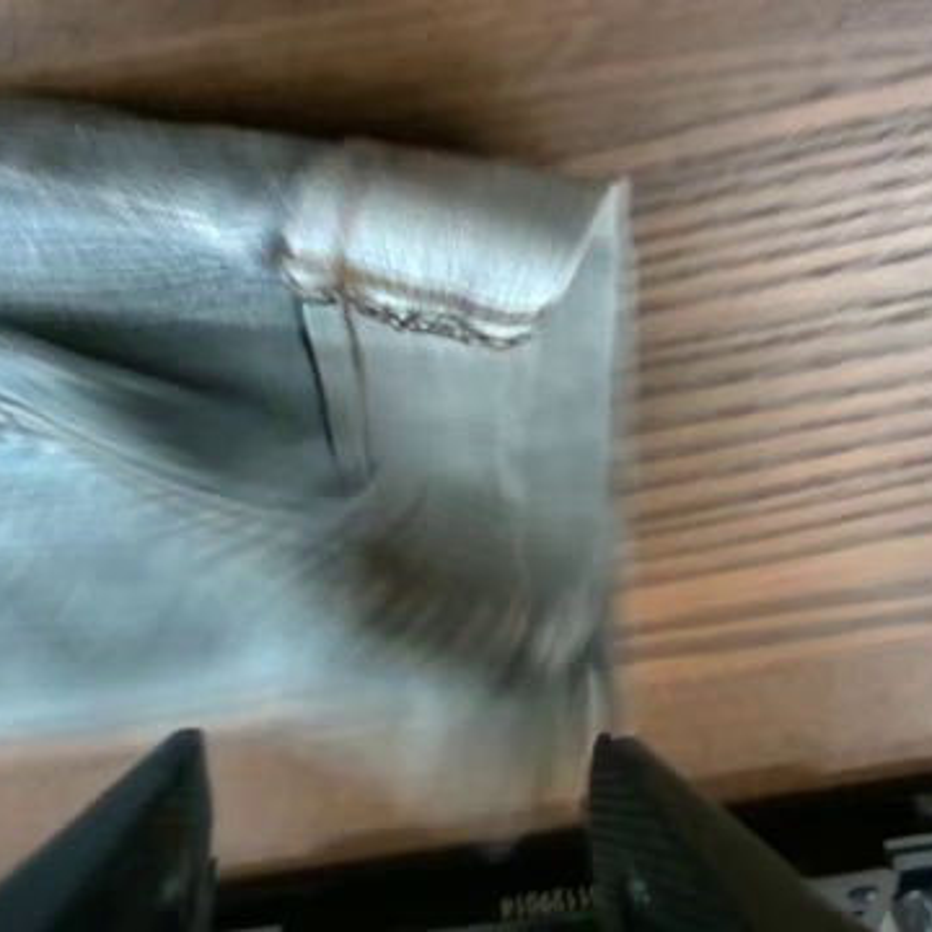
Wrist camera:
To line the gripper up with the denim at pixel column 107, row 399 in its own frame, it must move 2.1cm up.
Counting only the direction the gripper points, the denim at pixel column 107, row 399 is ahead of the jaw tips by 6.5cm.
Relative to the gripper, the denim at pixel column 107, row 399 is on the left.
